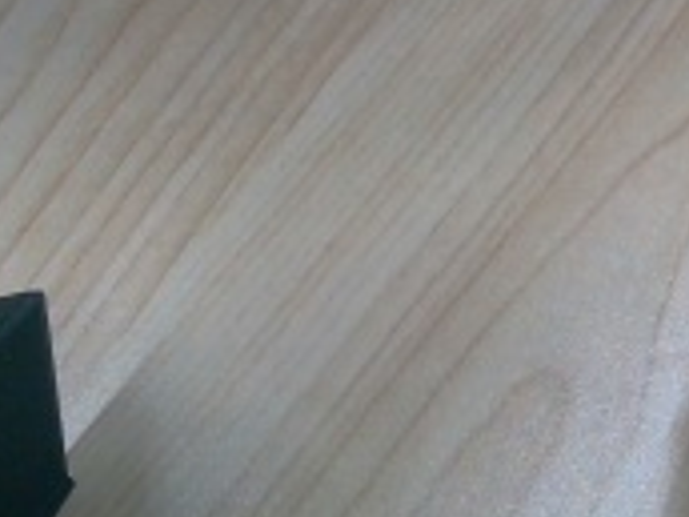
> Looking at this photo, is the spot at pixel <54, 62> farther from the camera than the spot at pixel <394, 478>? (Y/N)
Y
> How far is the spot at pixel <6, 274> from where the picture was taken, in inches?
4.5
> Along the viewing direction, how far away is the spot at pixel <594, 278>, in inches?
4.4
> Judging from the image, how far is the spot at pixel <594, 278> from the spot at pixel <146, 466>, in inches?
2.4
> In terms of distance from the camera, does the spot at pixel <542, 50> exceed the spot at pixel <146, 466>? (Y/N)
Y
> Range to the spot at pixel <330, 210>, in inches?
4.6
